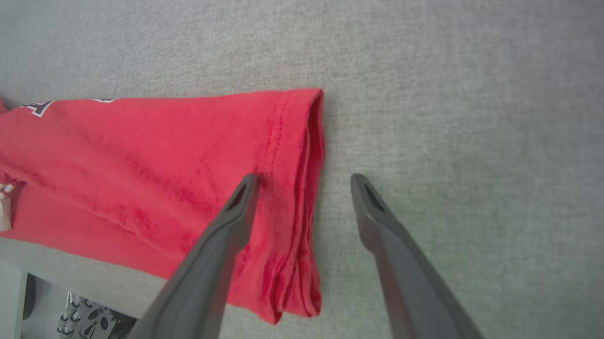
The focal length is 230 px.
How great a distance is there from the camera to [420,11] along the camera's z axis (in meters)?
0.110

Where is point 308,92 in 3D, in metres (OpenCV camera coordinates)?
(0.003, -0.036, 0.107)

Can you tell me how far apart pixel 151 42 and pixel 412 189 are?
0.198m

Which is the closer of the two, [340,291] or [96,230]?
[340,291]

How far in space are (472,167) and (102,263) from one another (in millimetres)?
267

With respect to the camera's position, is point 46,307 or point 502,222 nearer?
point 502,222

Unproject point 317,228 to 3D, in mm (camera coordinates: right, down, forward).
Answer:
(8, 30, 119)

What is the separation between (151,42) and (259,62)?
0.095 meters

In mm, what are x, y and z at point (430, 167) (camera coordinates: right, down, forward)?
(57, -1, 104)

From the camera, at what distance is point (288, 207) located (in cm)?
11.1

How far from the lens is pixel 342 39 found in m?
0.121

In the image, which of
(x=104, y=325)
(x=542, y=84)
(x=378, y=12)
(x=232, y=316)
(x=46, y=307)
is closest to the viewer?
(x=542, y=84)

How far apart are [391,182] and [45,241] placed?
0.288 m

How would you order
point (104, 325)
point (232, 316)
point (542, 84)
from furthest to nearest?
1. point (104, 325)
2. point (232, 316)
3. point (542, 84)

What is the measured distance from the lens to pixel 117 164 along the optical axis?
0.157 m

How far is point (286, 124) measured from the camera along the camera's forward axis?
106 mm

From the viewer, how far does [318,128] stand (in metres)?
0.113

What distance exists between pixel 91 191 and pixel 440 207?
8.88 inches

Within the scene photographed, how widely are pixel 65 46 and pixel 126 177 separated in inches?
6.81

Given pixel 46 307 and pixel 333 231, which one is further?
pixel 46 307

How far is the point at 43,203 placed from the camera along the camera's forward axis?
0.190 m

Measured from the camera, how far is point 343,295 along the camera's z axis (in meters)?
0.114

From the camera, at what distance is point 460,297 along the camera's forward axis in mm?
98
